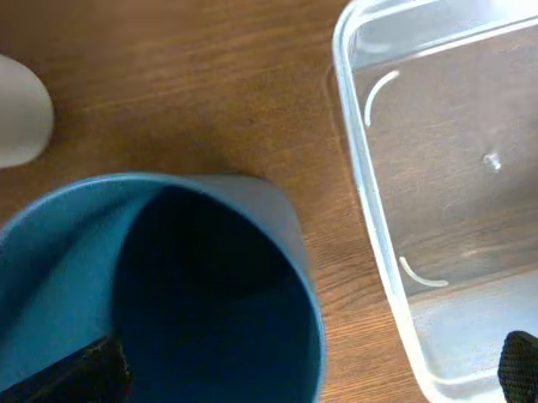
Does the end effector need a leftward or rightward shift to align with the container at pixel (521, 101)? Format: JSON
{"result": "right"}
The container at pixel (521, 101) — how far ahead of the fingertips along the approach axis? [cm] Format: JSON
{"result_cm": 18.9}
